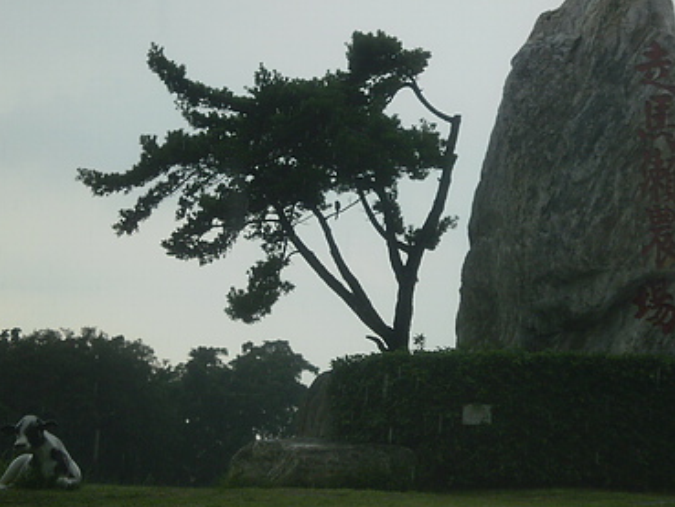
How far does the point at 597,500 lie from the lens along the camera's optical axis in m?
11.9

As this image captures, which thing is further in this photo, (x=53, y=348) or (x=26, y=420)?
(x=53, y=348)

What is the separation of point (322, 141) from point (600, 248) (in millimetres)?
6947

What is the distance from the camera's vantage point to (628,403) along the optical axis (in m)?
14.2

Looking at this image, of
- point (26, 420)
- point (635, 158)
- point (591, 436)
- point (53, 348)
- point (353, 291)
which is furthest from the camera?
point (53, 348)

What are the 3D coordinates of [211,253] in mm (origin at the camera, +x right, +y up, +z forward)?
(-2727, 2, 22648)

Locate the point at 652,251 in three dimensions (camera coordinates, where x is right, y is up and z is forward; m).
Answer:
(5.09, 0.03, 16.31)

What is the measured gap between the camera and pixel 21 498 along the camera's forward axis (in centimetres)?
1020

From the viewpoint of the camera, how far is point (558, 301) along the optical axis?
1724 cm

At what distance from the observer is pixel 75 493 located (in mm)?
11182

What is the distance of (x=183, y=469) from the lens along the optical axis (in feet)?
126

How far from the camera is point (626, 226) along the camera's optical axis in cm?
1658

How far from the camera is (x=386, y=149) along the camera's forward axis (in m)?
21.4

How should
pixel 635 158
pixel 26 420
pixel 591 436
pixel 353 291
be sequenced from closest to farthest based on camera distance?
pixel 26 420 < pixel 591 436 < pixel 635 158 < pixel 353 291

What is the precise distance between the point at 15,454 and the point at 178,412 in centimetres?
2681

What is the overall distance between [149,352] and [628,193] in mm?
25867

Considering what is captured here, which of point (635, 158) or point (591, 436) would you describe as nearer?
point (591, 436)

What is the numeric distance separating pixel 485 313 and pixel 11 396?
62.4 feet

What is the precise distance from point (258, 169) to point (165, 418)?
58.8ft

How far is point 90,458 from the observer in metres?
34.4

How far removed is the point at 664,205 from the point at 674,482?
4650mm

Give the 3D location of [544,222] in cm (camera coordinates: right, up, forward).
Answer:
(356, 54, 1750)
